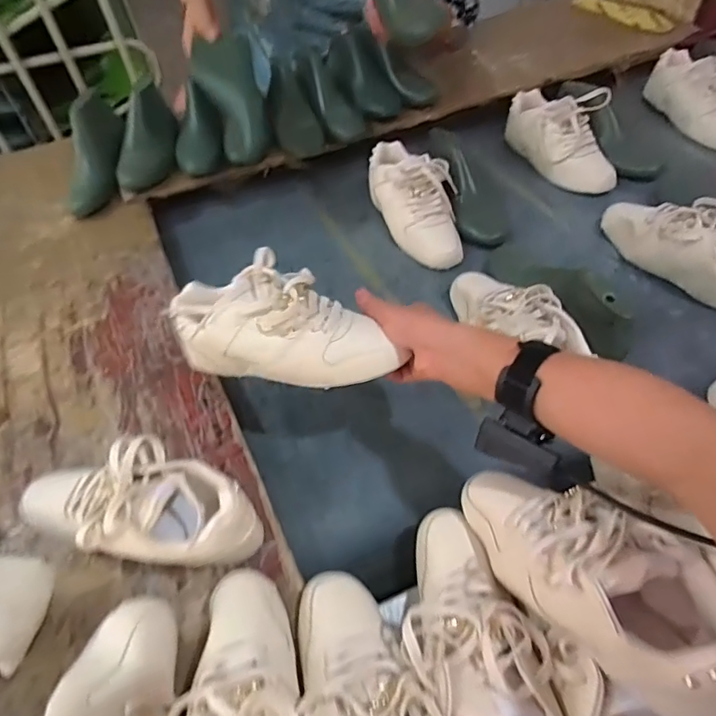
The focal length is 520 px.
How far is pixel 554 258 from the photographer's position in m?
0.85

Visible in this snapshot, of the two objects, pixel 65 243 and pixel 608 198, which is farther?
pixel 608 198

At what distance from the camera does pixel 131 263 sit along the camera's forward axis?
0.81m

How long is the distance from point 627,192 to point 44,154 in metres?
1.12

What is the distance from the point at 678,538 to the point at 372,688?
245mm

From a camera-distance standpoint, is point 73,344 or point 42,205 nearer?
point 73,344

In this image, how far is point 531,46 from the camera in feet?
4.07

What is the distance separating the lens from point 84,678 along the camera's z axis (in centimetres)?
36.9

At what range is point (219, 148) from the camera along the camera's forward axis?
94.2cm

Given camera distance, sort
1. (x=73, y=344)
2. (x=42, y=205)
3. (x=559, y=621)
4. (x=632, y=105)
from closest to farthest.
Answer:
(x=559, y=621) < (x=73, y=344) < (x=42, y=205) < (x=632, y=105)

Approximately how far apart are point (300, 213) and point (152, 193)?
26.1cm

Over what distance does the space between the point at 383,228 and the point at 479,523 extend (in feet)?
1.90

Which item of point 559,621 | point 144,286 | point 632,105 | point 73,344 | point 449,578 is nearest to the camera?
point 559,621

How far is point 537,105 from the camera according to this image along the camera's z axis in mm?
990

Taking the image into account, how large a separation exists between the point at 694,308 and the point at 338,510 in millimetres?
597

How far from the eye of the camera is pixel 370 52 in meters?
1.09

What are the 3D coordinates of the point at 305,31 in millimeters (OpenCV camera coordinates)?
(-123, -758, 1263)

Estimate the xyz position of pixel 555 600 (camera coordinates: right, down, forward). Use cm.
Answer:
(14.0, 17.2, 35.6)

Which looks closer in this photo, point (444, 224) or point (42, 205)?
point (444, 224)

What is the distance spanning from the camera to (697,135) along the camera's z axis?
1086mm

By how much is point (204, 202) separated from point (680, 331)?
2.619ft

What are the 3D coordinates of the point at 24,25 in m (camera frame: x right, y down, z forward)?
(-0.663, -0.658, 1.088)

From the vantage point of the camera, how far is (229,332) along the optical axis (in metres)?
0.51
